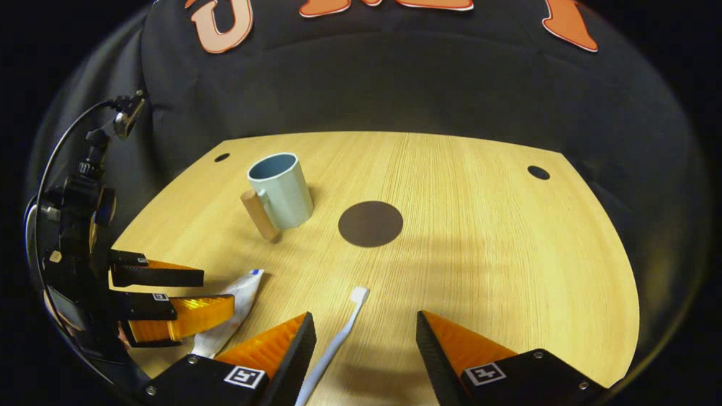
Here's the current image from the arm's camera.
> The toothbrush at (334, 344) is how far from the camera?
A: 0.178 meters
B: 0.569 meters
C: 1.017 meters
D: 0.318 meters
A
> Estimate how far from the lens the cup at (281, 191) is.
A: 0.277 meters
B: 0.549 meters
A
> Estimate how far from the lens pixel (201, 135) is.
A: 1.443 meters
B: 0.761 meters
B
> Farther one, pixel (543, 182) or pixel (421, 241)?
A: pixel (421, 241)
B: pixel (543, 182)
B
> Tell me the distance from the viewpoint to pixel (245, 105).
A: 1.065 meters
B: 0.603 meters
B
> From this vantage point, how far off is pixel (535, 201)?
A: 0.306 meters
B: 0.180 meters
A
